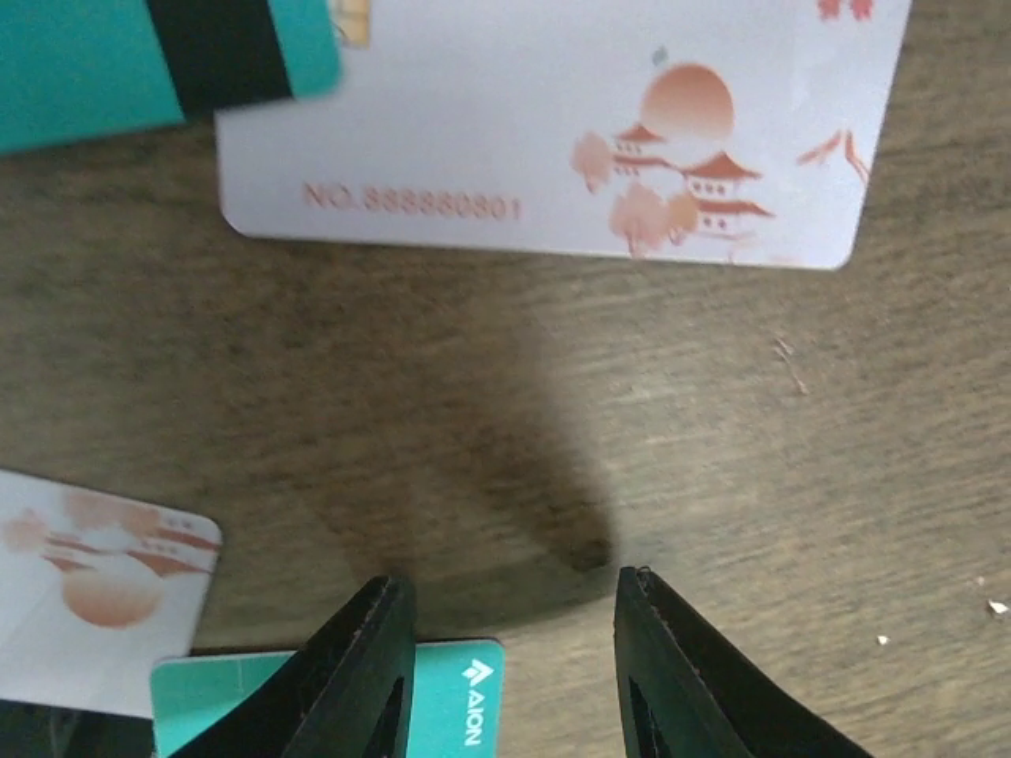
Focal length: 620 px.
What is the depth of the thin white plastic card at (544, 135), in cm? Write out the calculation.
Actual size ≈ 8.6 cm
Opposite edges: (217, 135), (879, 135)
Size in the image = 879 - 217 = 662 px
Depth = focal length · actual size / size in the image = 620 · 8.6 / 662 = 8.1 cm
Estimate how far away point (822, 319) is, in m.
0.093
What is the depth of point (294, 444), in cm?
8.5
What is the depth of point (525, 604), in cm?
10.0
